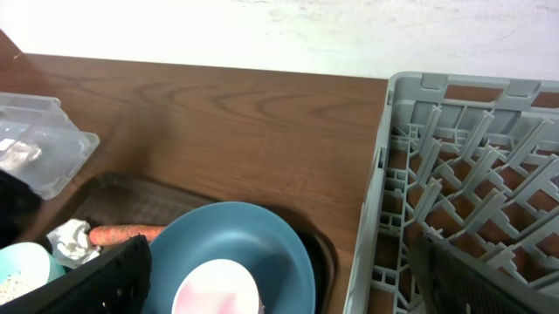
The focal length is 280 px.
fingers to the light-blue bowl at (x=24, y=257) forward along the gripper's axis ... 7.3 inches
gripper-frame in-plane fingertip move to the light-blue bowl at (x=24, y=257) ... left by 12.2 inches / down by 7.2 inches
